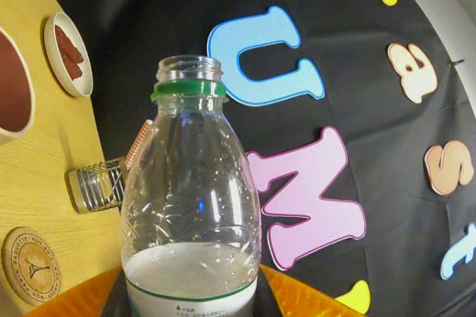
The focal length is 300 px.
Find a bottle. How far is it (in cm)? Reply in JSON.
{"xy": [190, 196], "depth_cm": 10.2}
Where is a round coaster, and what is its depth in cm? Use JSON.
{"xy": [27, 254], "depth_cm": 25.5}
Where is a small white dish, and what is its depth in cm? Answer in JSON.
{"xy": [75, 91], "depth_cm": 57.9}
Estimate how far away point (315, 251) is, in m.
0.700
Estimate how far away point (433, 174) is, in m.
0.795
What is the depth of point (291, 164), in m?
0.735
